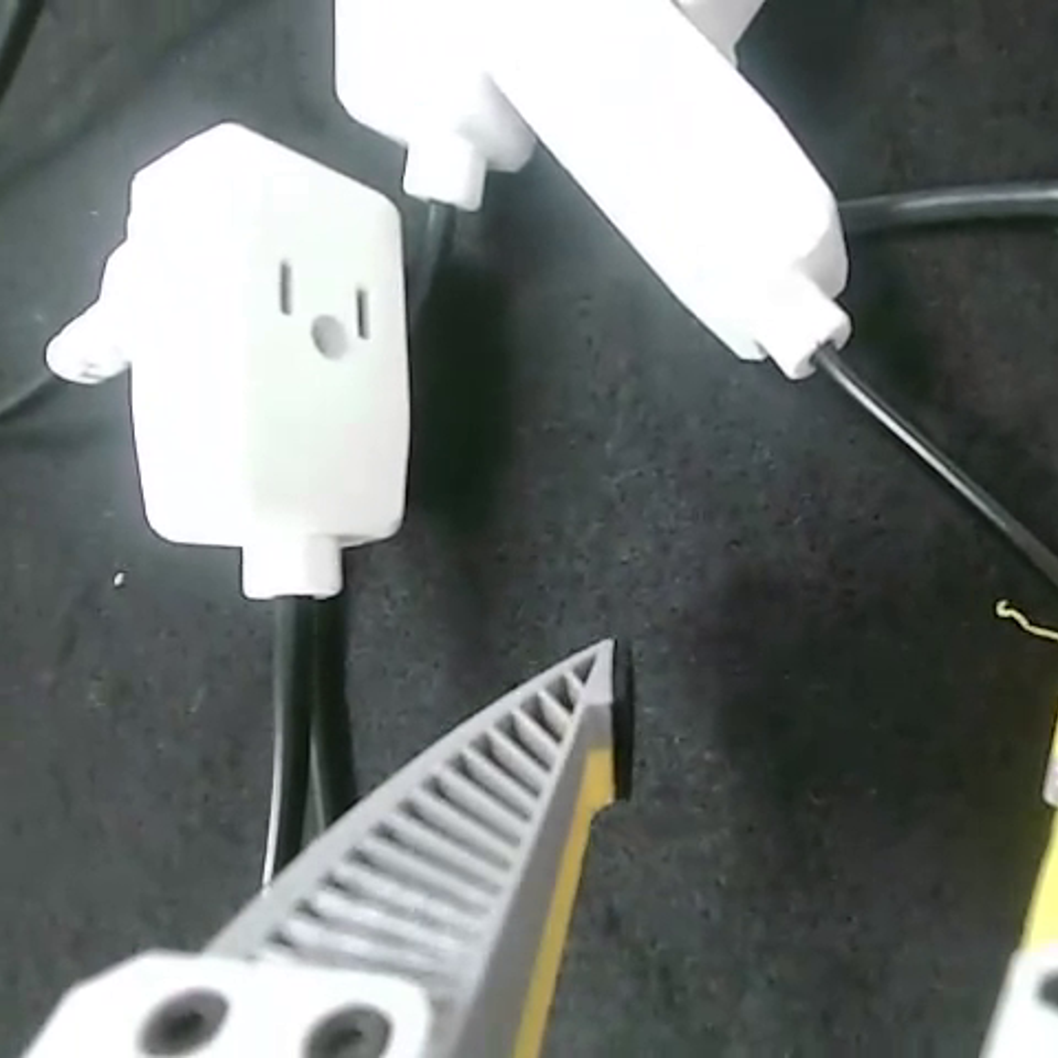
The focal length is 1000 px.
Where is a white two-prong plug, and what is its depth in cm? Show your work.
Position in the image: (252, 309)
Edges: (172, 539), (353, 181)
Span in pixels = sqrt((353 - 172)**2 + (539 - 181)**2) = 401 px
Real span ~ 5.2 cm
Distance = focal length * real span / span in pixels = 1000 * 5.2 / 401 = 13.0 cm
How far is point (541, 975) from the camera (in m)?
0.09
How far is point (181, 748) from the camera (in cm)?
16.3
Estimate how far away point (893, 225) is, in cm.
13.1
